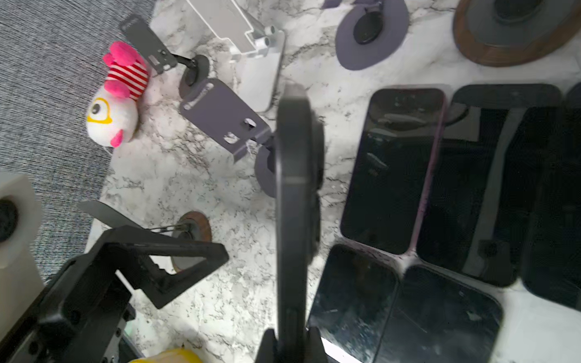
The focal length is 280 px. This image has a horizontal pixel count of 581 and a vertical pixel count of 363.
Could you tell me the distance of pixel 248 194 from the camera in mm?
373

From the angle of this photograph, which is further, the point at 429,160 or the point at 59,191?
the point at 59,191

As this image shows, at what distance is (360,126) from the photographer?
0.299m

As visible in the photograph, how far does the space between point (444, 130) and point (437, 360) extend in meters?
0.175

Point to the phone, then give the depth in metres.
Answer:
(295, 190), 0.057 metres

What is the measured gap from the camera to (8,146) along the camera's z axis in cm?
55.9

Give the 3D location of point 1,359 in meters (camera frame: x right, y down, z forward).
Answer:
(-0.137, 0.079, 0.127)

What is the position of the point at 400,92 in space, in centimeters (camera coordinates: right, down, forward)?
(10.5, -8.0, 27.0)

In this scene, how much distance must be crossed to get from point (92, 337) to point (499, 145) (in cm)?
31.0

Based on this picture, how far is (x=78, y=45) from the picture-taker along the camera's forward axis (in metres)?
0.622

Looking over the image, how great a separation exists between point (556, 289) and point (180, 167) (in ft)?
1.559

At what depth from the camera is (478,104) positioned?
0.763 feet

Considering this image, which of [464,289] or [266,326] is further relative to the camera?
[266,326]

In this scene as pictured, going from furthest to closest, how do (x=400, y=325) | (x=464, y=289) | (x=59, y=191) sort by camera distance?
(x=59, y=191)
(x=400, y=325)
(x=464, y=289)

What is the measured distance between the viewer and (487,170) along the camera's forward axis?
221 millimetres

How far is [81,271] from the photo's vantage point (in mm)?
162

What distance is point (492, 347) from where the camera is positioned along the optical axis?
0.643ft

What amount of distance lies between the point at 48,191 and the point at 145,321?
40.4cm
